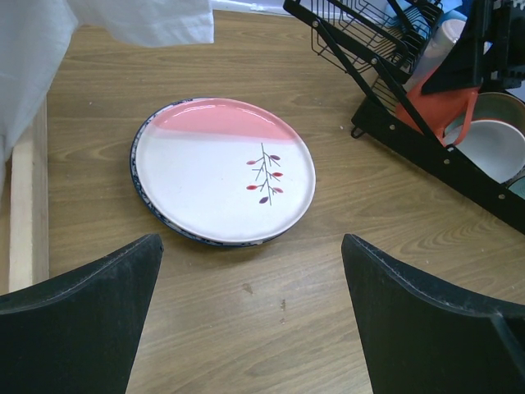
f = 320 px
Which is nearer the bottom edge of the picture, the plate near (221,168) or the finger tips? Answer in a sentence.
The finger tips are closer to the bottom edge than the plate near (221,168).
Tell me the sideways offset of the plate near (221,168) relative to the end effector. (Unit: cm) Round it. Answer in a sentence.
The lateral move that lines the hand up with the plate is 4 centimetres to the left.
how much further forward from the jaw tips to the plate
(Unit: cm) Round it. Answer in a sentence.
In the pointing direction, the distance still to close between the jaws and the plate is 19 centimetres.
